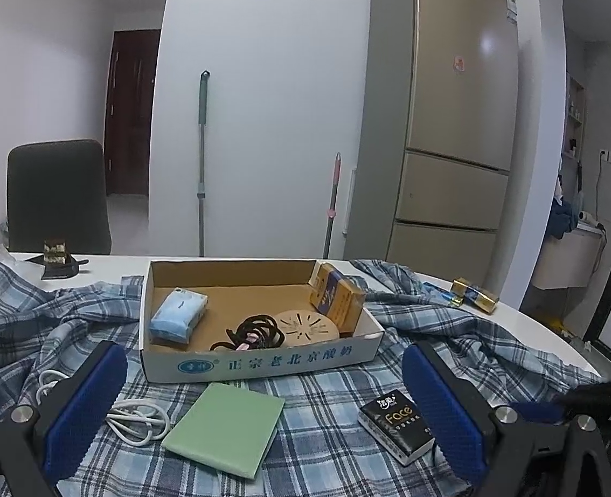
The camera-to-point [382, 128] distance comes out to 124.5 cm.
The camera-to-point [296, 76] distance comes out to 134.8 cm.
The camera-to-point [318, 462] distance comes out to 21.4 cm.
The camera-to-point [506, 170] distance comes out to 115.4 cm.
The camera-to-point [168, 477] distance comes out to 17.5 cm.
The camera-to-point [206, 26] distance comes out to 117.9 cm.
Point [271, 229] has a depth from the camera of 156.7 cm.
